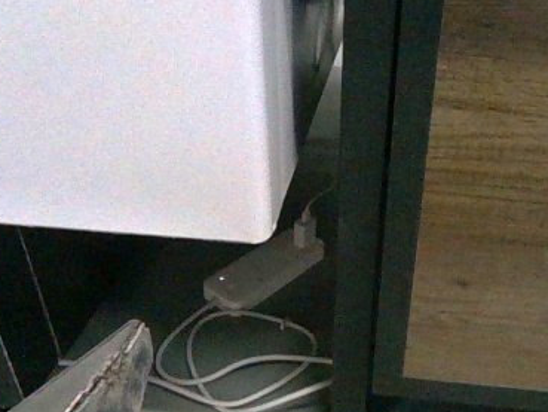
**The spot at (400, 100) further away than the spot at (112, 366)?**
Yes.

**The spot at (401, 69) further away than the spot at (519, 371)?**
No.

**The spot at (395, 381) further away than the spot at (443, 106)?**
Yes.

